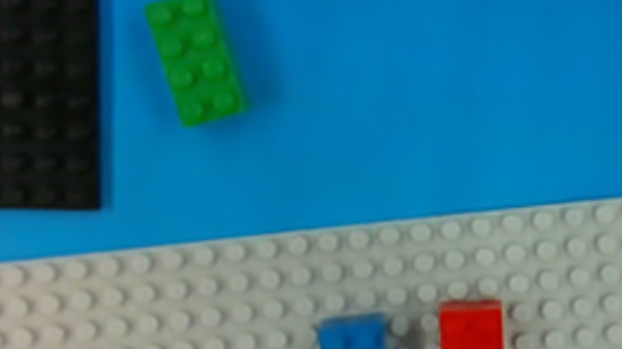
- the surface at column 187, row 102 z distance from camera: 27.3 cm
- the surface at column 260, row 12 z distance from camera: 27.7 cm
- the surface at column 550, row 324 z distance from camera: 27.4 cm
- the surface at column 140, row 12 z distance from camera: 28.1 cm
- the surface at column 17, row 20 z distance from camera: 28.2 cm
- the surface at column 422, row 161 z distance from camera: 27.5 cm
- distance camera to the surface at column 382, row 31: 27.3 cm
